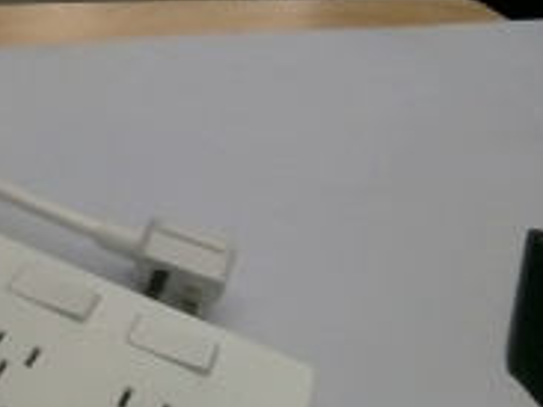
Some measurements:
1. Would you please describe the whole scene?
A white power strip with switches and sockets lies at the lower left on a pale, greyish surface, with a white plug and its cord beside it. A strip of light wood-coloured surface runs along the top, and a dark object pokes in at the right edge. The photo is slightly blurry.
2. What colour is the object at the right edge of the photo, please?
The object at the right edge is black.
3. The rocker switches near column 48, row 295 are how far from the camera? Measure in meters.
0.207 m.
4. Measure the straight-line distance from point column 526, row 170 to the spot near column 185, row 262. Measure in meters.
0.282 m.
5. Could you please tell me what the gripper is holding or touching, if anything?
Nothing that can be seen.
